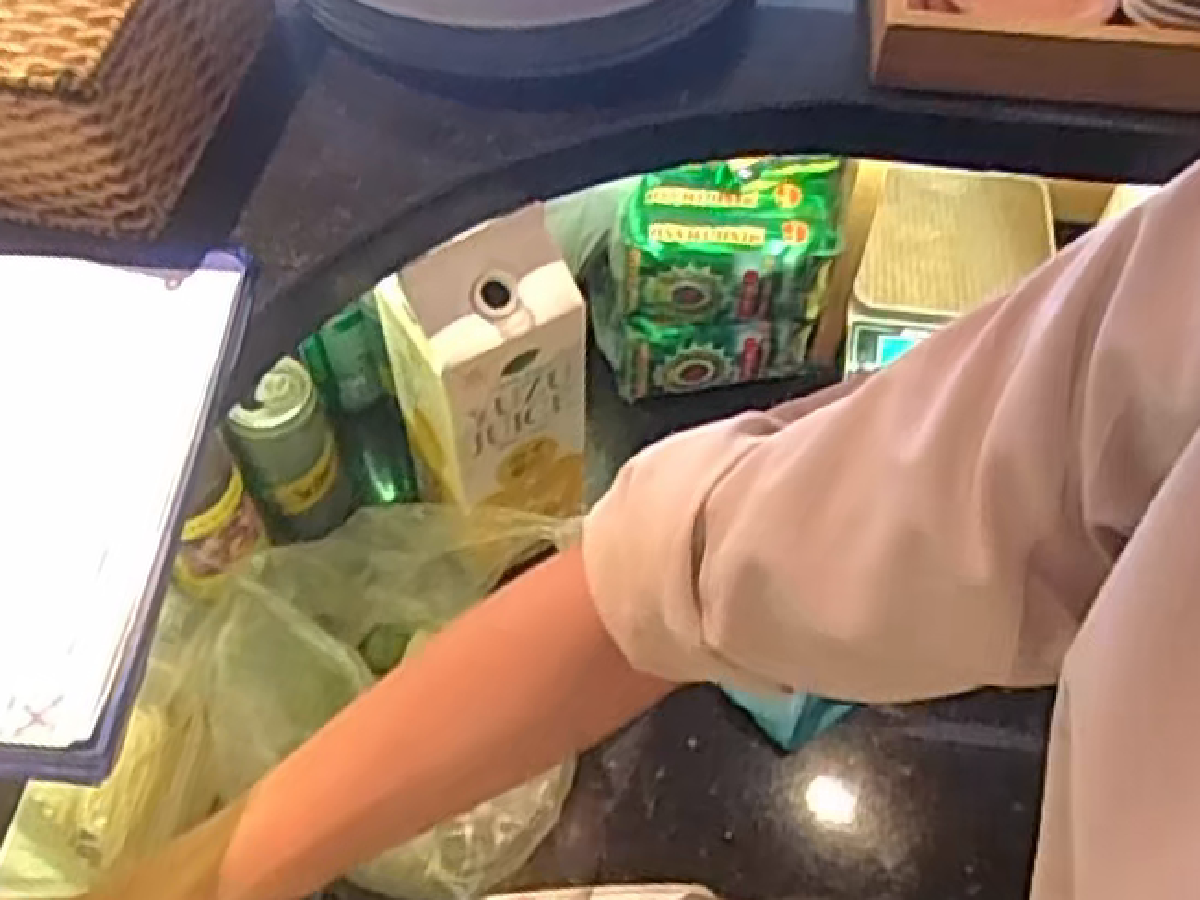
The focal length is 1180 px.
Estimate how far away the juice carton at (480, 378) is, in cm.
68.1
